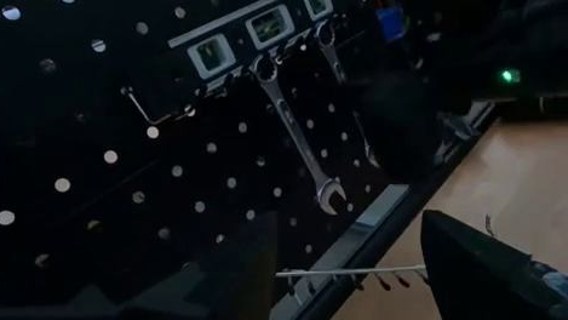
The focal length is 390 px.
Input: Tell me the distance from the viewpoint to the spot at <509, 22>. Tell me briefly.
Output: The camera sees the spot at <509, 22> at a depth of 20.5 cm.
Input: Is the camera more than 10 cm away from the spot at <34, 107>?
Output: yep
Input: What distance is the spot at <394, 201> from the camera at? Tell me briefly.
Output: From the viewpoint of this photo, the spot at <394, 201> is 42.8 cm away.
